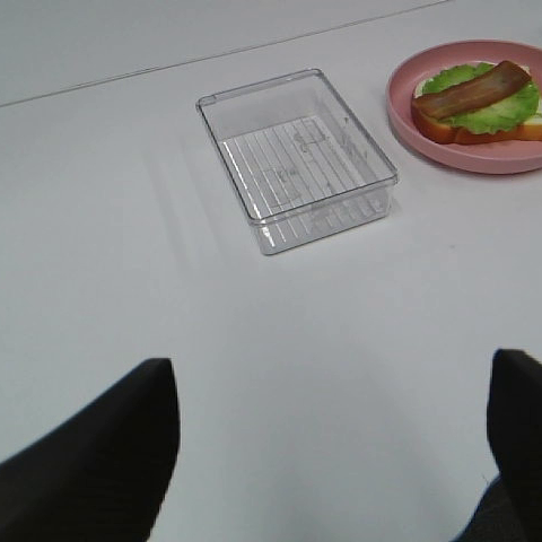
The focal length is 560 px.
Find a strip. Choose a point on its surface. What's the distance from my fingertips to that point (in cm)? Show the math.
Where the fingertips would meet: at (328, 392), depth ≈ 12.1 cm
Strip: at (472, 95), depth ≈ 56.1 cm
Ahead = object depth - fingertip depth = 56.1 - 12.1 = 44.0 cm
Right of the fingertips ≈ 14.4 cm
Down from the fingertips ≈ -18.3 cm
Distance = √(ahead² + right² + down²) = √(44.0² + 14.4² + (-18.3)²) = 49.8 cm
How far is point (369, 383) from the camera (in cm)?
39.6
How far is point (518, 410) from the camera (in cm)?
10.5
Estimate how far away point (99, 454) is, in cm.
8.3
